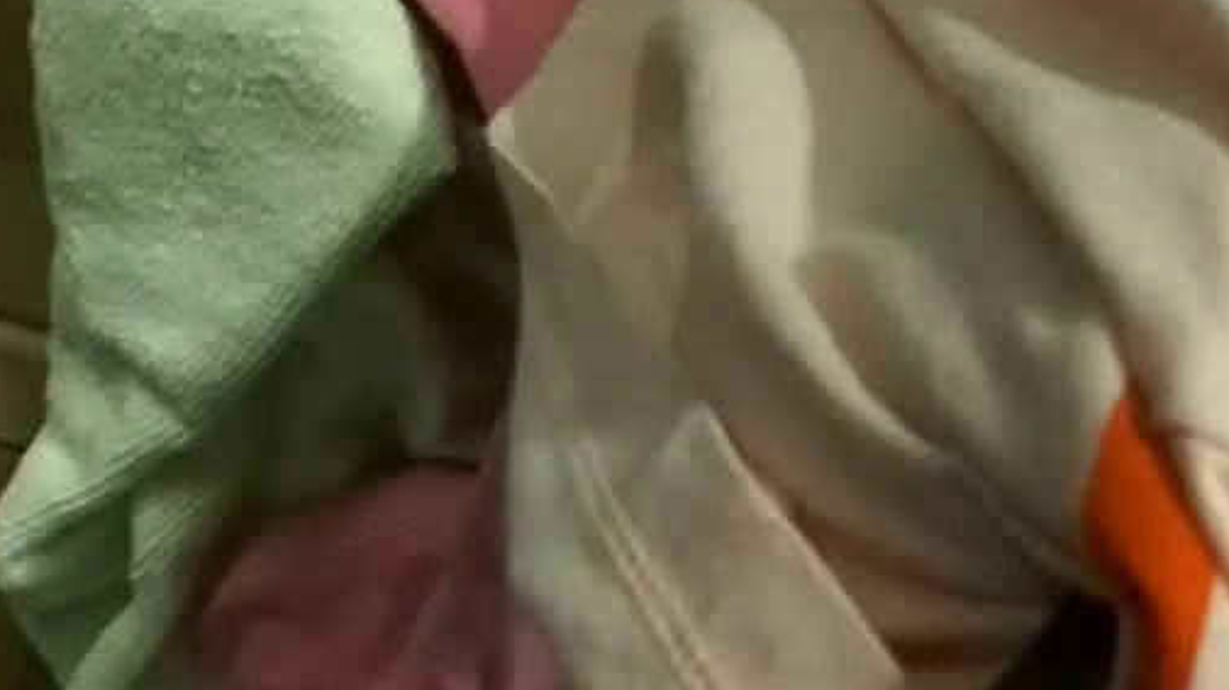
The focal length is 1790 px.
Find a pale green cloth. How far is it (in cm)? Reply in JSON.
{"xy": [245, 118], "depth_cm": 35.3}
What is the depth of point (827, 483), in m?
0.170
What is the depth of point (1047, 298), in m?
0.161
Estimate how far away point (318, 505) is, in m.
0.415
